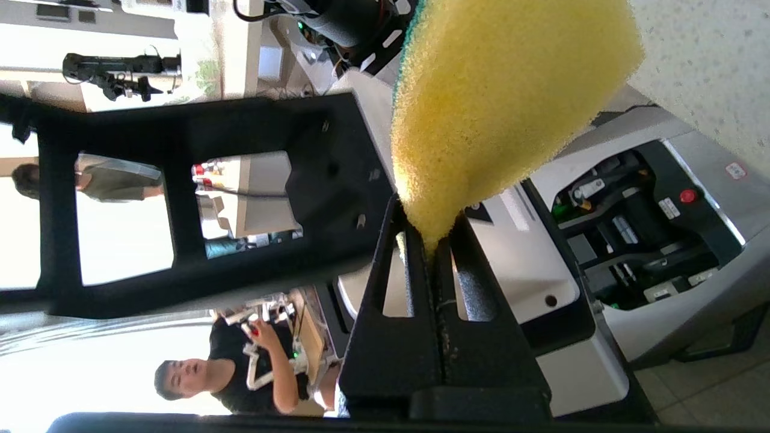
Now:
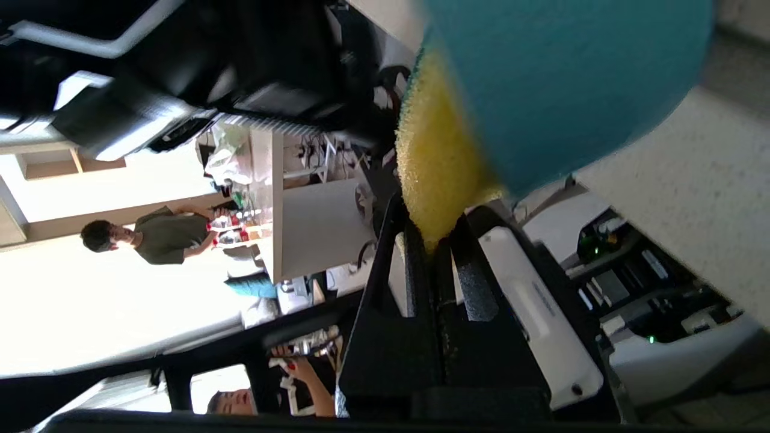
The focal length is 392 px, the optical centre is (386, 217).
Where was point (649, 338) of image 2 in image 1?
[612, 305]
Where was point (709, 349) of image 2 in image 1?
[668, 316]
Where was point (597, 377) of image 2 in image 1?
[573, 289]
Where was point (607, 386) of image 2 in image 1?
[583, 299]
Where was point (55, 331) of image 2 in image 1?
out of view
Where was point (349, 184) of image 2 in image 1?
hidden
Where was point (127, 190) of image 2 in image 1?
hidden
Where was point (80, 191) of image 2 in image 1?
hidden
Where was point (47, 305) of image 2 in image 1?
out of view
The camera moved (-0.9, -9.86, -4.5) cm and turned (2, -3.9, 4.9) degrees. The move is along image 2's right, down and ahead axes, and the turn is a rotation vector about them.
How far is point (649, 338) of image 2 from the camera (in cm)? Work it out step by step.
In image 1: (612, 305)
Lens distortion: small
Corrected for the turn = (612, 305) rotated by (-2, 3.9, -4.9) degrees = (659, 302)
Shift in y = 302 − 338 = -36 px
Pixels from centre = 302 − 217 = 85 px
Depth = (focal length × move down − pixels from centre × move ahead) ÷ shift = (392 × (-9.86) − 85 × (-4.5)) ÷ (-36) = (-3865.12 − (-382.5)) ÷ (-36) = -3482.62 ÷ (-36) = 96.7 cm
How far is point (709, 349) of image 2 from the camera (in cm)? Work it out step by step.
In image 1: (668, 316)
Lens distortion: small
Corrected for the turn = (668, 316) rotated by (-2, 3.9, -4.9) degrees = (722, 309)
Shift in y = 309 − 349 = -40 px
Pixels from centre = 309 − 217 = 92 px
Depth = (focal length × move down − pixels from centre × move ahead) ÷ shift = (392 × (-9.86) − 92 × (-4.5)) ÷ (-40) = (-3865.12 − (-414)) ÷ (-40) = -3451.12 ÷ (-40) = 86.3 cm
